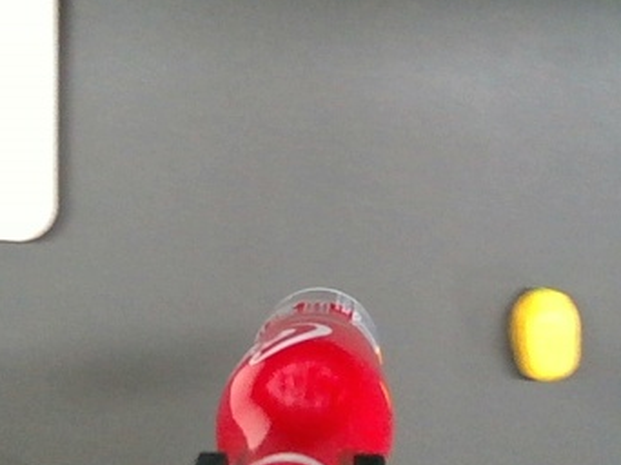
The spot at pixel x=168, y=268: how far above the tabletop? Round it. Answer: 0 inches
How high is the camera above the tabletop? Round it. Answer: 24 inches
